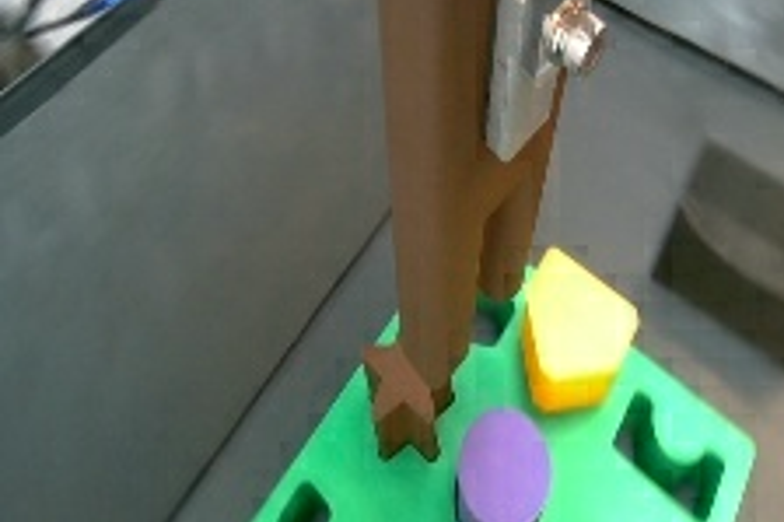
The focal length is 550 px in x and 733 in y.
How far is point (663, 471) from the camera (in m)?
0.356
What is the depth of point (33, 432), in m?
0.330
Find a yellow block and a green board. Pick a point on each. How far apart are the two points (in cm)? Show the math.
Yellow block: at (575, 338), depth ≈ 32.5 cm
Green board: at (649, 485), depth ≈ 33.4 cm
Offset in the image plane ≈ 8.5 cm
Depth offset = 33.4 − 32.5 = 0.9 cm
Straight-line distance = √(offset in the image plane² + depth offset²) = √(8.5² + 0.9²) = 8.5 cm
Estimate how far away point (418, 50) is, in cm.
12.6
